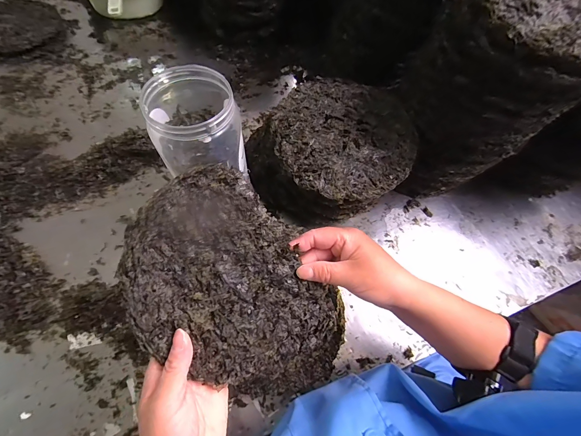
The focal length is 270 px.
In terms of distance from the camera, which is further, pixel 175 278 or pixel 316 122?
pixel 316 122

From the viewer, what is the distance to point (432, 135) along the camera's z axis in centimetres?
40.6

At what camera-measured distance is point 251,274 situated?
0.863 feet

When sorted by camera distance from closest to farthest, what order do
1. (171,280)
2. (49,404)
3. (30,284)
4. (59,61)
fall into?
(171,280) → (49,404) → (30,284) → (59,61)

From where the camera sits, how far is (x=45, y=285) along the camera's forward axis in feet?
1.41

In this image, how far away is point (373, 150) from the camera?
402mm

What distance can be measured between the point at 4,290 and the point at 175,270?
1.208 ft

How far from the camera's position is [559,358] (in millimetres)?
248

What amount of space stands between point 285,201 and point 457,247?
322 millimetres

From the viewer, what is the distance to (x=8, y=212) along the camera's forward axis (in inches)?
18.56

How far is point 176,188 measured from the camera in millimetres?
249

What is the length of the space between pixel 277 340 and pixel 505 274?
445 mm

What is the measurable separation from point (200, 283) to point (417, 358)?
0.35 metres

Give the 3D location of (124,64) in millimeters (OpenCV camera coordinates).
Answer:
(-398, -368, 658)

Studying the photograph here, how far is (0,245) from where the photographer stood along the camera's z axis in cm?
44.2

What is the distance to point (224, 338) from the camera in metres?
0.25

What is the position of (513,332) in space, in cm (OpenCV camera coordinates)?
(21.6, 11.1, 26.6)

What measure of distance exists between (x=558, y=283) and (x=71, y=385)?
78.2 cm

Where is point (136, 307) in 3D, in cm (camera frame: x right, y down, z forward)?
(-12.9, 7.5, 22.9)

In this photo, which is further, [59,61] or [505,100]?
[59,61]

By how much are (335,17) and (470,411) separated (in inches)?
25.16

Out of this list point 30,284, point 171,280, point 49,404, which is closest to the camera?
point 171,280
